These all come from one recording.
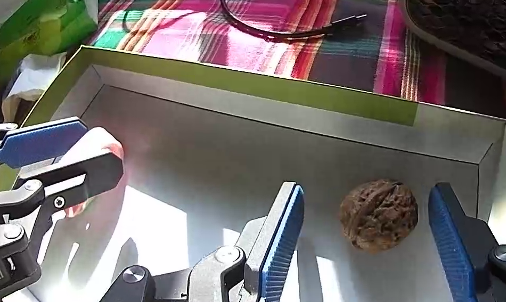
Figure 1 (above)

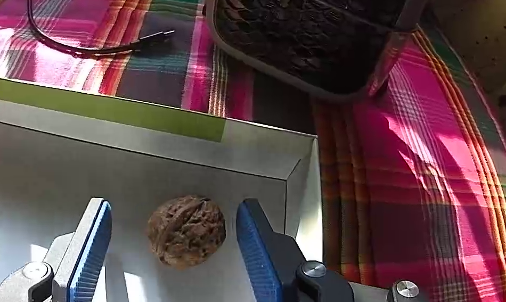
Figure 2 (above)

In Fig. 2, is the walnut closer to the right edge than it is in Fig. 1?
no
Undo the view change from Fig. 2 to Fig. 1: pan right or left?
right
